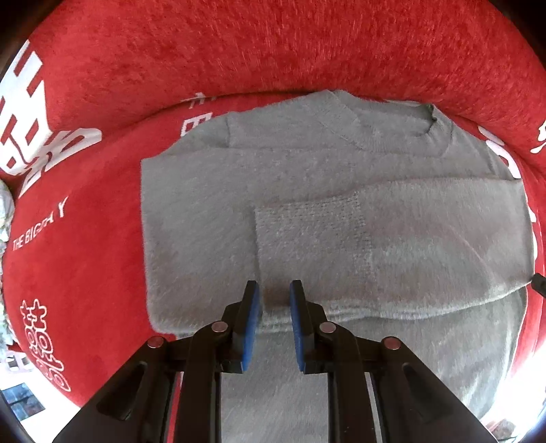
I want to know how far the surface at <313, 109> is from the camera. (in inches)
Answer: Around 7.3in.
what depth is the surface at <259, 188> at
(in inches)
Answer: 6.5in or so.
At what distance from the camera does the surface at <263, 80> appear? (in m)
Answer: Its depth is about 0.177m.
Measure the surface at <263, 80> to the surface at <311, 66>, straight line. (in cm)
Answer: Around 5.2cm, point to point.
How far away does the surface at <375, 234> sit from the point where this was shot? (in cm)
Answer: The depth is 14.4cm.
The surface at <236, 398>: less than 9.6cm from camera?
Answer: No
